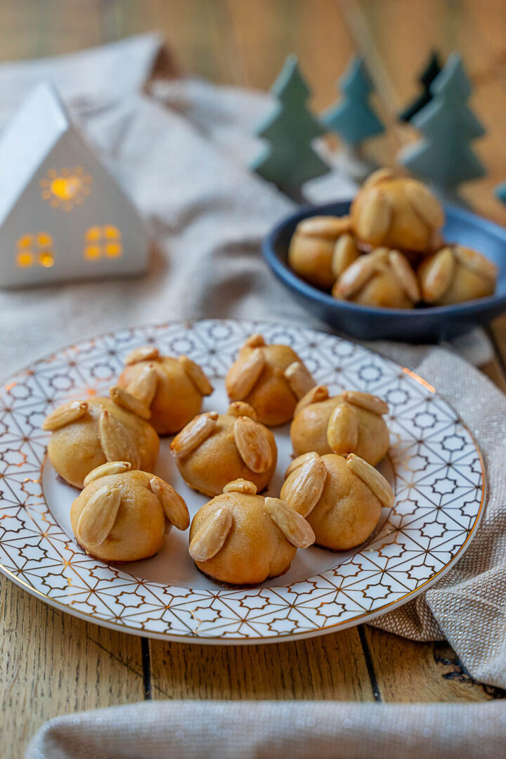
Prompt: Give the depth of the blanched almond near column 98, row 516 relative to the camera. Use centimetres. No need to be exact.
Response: Approx. 43 centimeters.

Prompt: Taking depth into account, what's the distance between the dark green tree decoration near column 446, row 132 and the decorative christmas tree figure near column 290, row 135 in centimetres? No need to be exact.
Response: Approx. 9 centimeters.

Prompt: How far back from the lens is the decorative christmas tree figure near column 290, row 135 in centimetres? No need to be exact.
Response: Approx. 69 centimeters.

